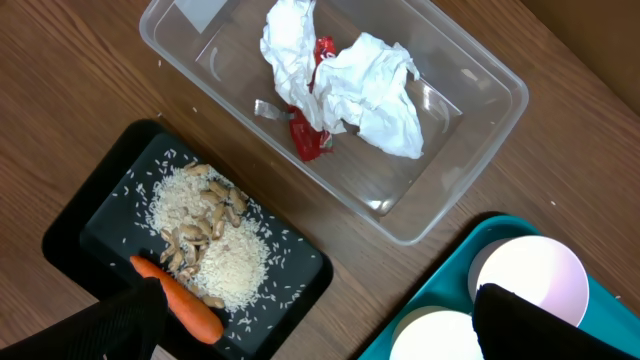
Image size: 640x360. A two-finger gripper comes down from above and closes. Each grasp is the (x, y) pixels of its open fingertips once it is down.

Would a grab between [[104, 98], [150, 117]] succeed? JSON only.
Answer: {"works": false, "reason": "finger_hits_object"}

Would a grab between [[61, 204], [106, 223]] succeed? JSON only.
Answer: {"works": true}

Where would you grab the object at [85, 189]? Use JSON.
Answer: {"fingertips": [[76, 179], [126, 199]]}

